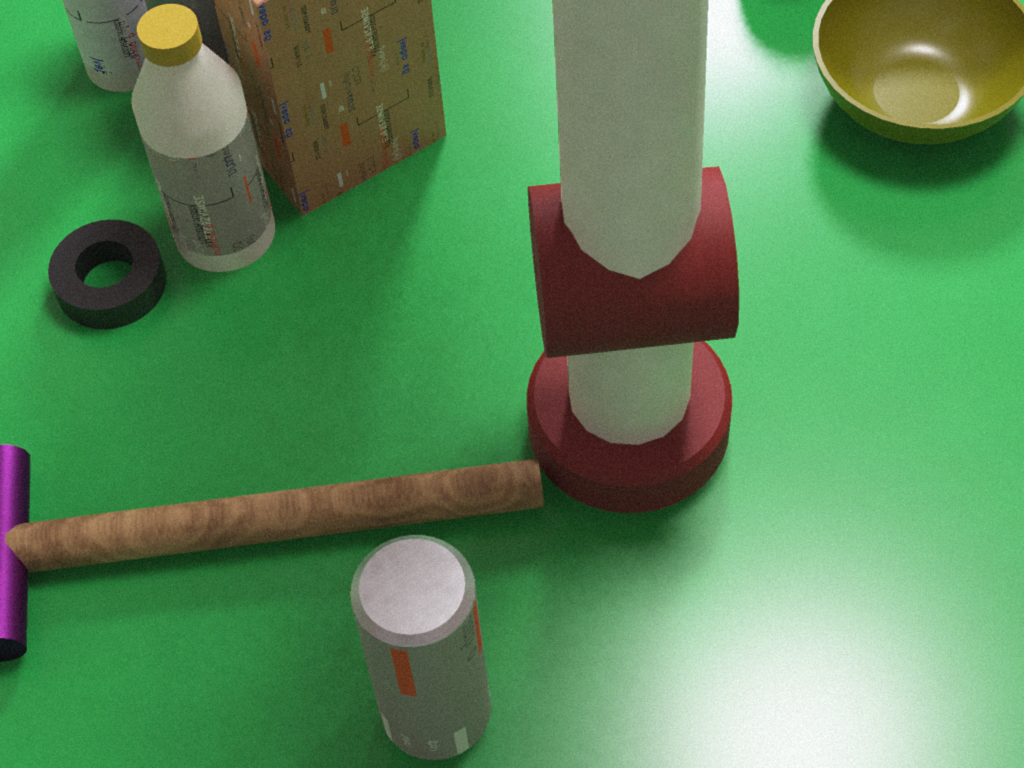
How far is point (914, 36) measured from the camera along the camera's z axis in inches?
44.28

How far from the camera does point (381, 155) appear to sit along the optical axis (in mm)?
1086

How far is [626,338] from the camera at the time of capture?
0.85m

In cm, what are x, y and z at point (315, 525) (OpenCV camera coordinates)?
(-9.8, 7.1, 95.3)

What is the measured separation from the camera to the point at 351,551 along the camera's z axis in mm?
965

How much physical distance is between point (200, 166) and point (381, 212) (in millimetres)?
130

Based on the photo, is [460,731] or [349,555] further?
[349,555]

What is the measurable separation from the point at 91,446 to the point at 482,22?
0.36 meters

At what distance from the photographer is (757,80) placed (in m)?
1.12

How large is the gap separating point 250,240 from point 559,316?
0.27 metres

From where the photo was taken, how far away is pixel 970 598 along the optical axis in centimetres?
93.6

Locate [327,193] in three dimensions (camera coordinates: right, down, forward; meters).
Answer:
(-0.105, -0.108, 1.081)

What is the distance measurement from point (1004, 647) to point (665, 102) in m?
0.34

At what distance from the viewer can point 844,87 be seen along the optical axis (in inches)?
43.37

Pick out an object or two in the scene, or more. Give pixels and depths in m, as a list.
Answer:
- bottle (200, 144): 0.973 m
- bowl (922, 64): 1.119 m

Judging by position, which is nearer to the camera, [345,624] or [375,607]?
[375,607]

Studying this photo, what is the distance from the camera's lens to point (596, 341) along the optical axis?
85.4 cm

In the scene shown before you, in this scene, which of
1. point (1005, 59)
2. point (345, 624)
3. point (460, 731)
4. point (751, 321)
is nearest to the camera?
point (460, 731)
